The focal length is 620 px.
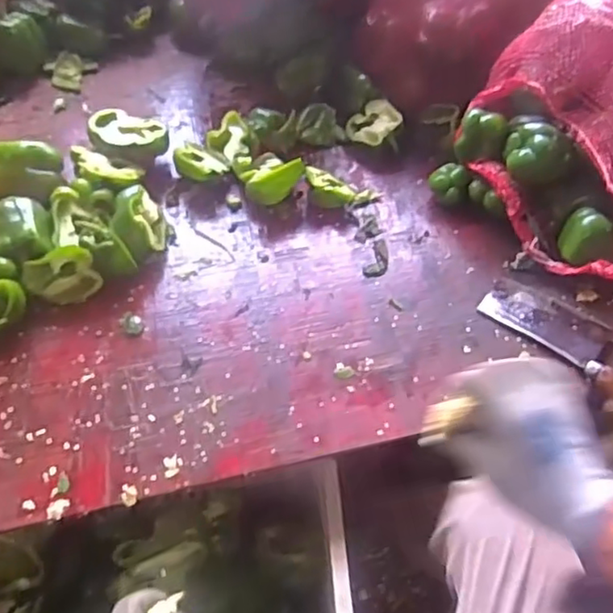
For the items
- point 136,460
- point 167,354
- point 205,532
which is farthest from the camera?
point 205,532

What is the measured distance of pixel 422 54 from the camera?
0.973 meters

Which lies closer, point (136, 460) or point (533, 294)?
point (136, 460)

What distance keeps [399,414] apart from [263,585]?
0.983 feet

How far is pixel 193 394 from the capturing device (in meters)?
0.722

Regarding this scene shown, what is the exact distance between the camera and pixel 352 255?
86.1cm

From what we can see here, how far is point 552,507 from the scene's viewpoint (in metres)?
0.440

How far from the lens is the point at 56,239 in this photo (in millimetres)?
817

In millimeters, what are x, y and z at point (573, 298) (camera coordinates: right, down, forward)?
(366, -12, 822)

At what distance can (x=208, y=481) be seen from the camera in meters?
0.660

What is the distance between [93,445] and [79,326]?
167 mm

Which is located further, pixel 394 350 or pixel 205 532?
pixel 205 532

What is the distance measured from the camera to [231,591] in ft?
2.668

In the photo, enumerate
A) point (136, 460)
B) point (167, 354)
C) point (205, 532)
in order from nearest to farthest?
point (136, 460) → point (167, 354) → point (205, 532)

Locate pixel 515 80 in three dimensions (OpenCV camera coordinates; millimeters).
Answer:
(299, -322, 846)

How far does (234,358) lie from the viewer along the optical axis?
0.752 meters

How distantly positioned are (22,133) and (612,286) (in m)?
0.946

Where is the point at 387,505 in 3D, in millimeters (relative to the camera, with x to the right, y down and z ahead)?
(132, 310, 989)

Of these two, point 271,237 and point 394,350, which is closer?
point 394,350

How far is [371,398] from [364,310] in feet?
0.426

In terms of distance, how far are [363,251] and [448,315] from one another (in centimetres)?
15.3

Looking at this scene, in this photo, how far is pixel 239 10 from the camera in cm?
100.2

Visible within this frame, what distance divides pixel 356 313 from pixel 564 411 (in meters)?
0.360
